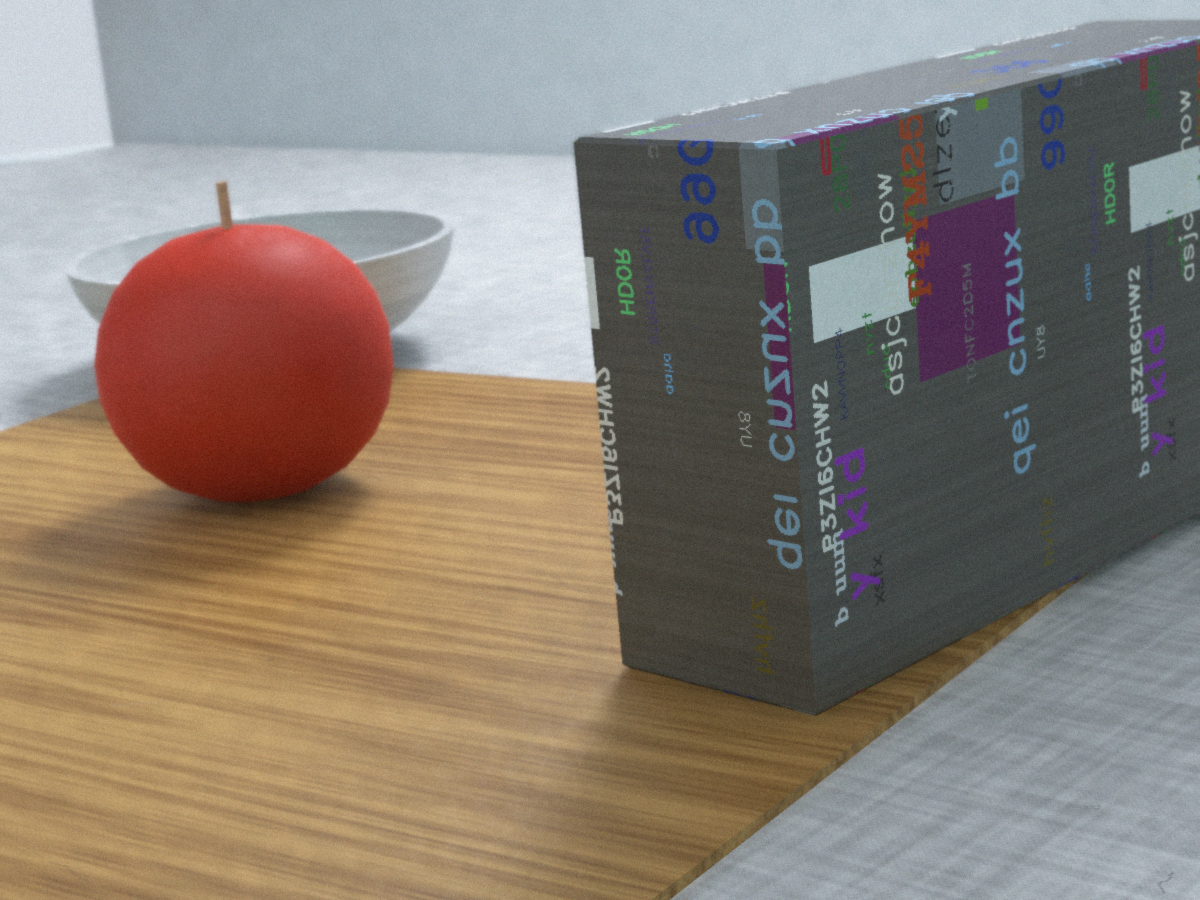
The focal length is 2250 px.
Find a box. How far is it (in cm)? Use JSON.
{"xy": [894, 352], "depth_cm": 35.2}
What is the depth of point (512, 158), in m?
1.015
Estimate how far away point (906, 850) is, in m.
0.307
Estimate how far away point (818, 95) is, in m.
0.378
